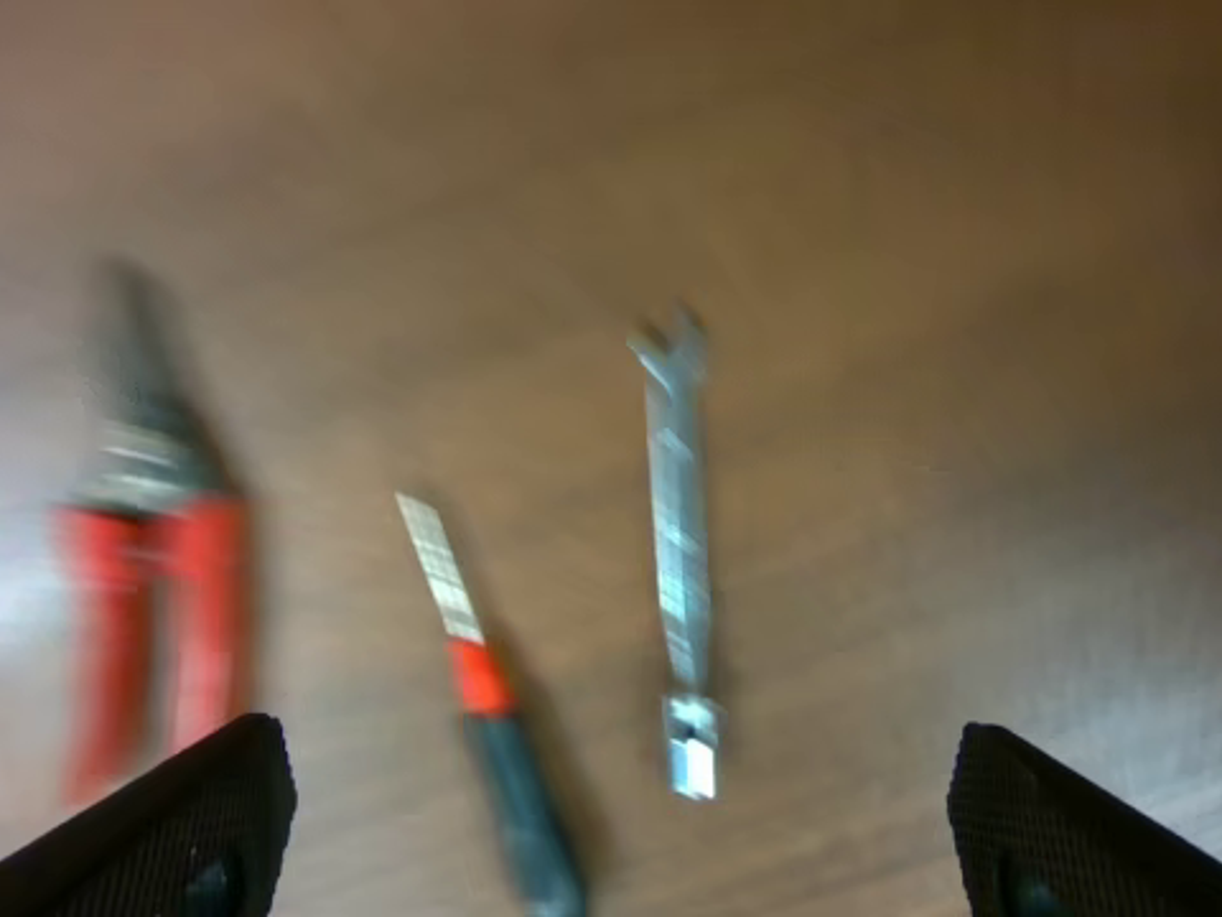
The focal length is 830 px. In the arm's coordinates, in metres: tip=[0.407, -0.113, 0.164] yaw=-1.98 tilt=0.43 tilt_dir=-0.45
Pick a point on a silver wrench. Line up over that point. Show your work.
Silver wrench: at (678, 582)
Where the gripper would land: (611, 565)
Error right in the picture ≈ 0.022 m
Error up in the picture ≈ -0.005 m
Picture right, in the arm's axes = (cos(yaw), sin(yaw)) = (cos(-1.98), sin(-1.98)) = (-0.398, -0.917)
Picture up, in the arm's axes = (-sin(yaw), cos(yaw)) = (0.917, -0.398)
Move = error right · picture right + error up · picture up = 0.022 · (-0.398, -0.917) + (-0.005) · (0.917, -0.398) = (-0.013, -0.018) m
New position = tip + move = (0.407, -0.113) + (-0.013, -0.018) = (0.394, -0.131) m
Distance to move = √((-0.013)² + (-0.018)²) = 0.022 m
Already lined up (within 0.02 m)? 0.022 ≥ 0.02, so no
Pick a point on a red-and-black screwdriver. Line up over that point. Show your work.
Red-and-black screwdriver: at (490, 719)
Where the gripper would land: (611, 565)
Error right in the picture ≈ -0.037 m
Error up in the picture ≈ -0.046 m
Picture right, in the arm's axes = (cos(yaw), sin(yaw)) = (cos(-1.98), sin(-1.98)) = (-0.398, -0.917)
Picture up, in the arm's axes = (-sin(yaw), cos(yaw)) = (0.917, -0.398)
Move = error right · picture right + error up · picture up = -0.037 · (-0.398, -0.917) + (-0.046) · (0.917, -0.398) = (-0.027, 0.052) m
New position = tip + move = (0.407, -0.113) + (-0.027, 0.052) = (0.380, -0.061) m
Distance to move = √((-0.027)² + 0.052²) = 0.059 m
Already lined up (within 0.02 m)? 0.059 ≥ 0.02, so no
